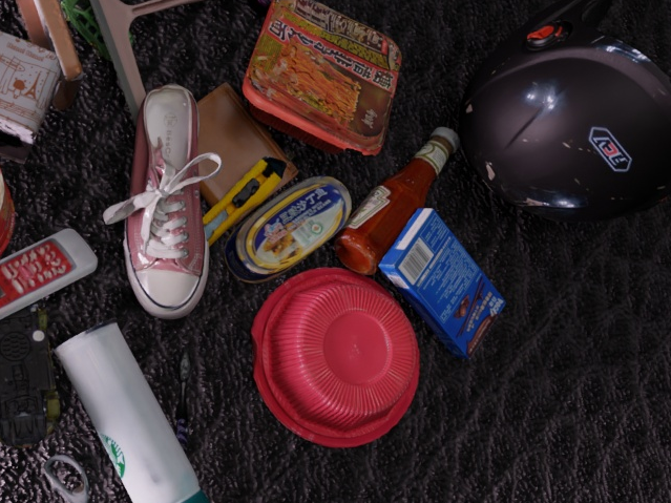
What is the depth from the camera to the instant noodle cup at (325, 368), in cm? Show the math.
Edges: (336, 267), (336, 447)
Real span parallel to the image plane ≈ 18.7 cm
Apparent span = 447 − 267 = 180 px
Focal length ≈ 960 px
Distance = focal length × real span / apparent span = 960 × 18.7 / 180 = 99.7 cm
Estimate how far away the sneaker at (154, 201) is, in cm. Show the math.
Edges: (180, 85), (151, 315)
Real span parallel to the image plane ≈ 23.1 cm
Apparent span = √((180 − 151)² + (315 − 85)²) = 232 px
Distance = focal length × real span / apparent span = 960 × 23.1 / 232 = 95.6 cm
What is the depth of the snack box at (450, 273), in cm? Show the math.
Edges: (401, 233), (486, 331)
Real span parallel to the image plane ≈ 14.1 cm
Apparent span = √((486 − 401)² + (331 − 233)²) = 130 px
Distance = focal length × real span / apparent span = 960 × 14.1 / 130 = 104.1 cm
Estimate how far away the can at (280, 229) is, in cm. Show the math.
Edges: (230, 271), (345, 187)
Real span parallel to the image plane ≈ 15.2 cm
Apparent span = √((345 − 230)² + (271 − 187)²) = 142 px
Distance = focal length × real span / apparent span = 960 × 15.2 / 142 = 102.8 cm
